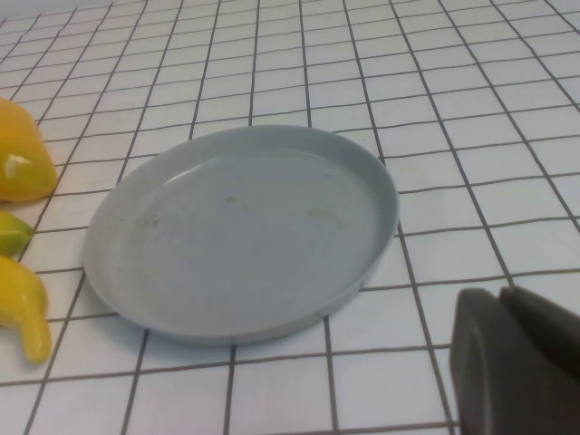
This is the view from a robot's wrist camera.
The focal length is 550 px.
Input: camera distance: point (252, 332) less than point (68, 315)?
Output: yep
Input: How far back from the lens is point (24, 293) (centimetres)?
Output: 31.8 centimeters
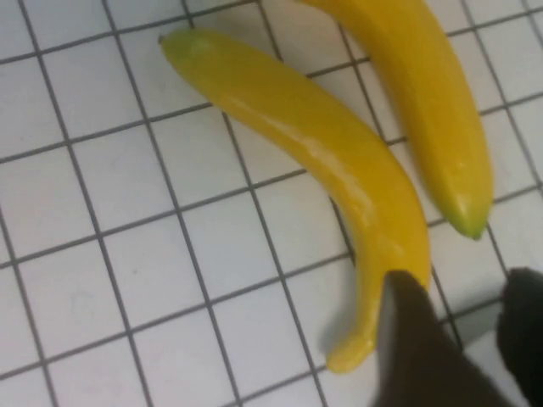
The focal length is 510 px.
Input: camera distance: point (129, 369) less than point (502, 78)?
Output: yep
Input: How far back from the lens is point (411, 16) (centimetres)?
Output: 26.4 centimeters
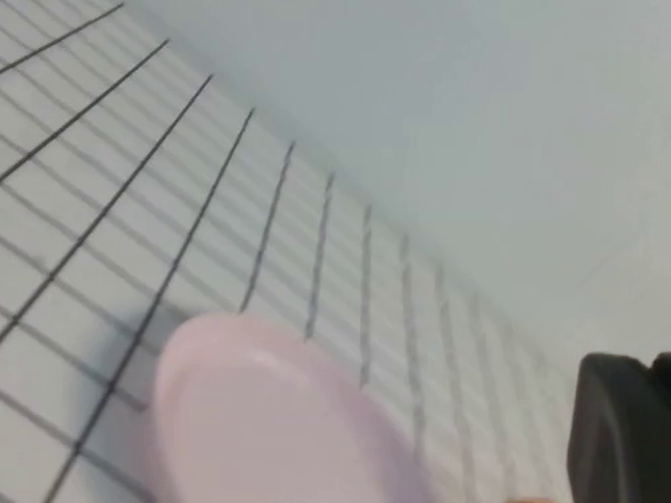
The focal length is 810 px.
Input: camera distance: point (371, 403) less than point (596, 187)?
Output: yep
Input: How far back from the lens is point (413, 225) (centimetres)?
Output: 77.9 centimeters
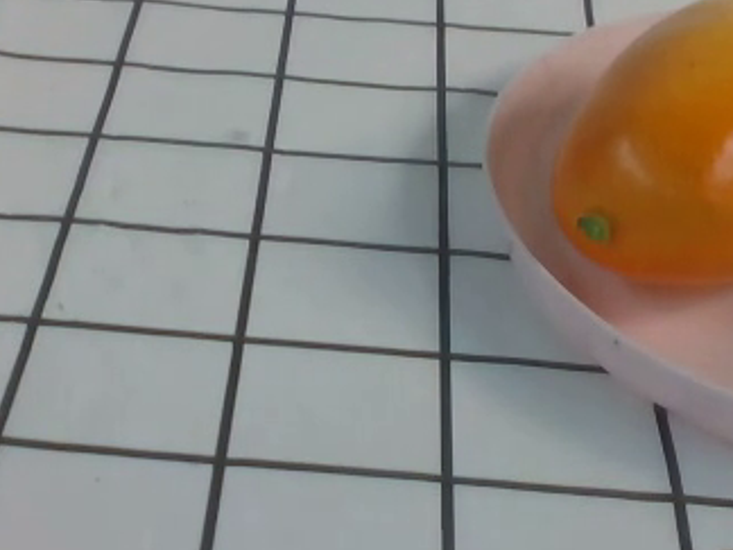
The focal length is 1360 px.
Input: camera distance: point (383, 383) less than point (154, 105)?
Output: yep
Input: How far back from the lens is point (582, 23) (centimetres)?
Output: 44.4 centimeters
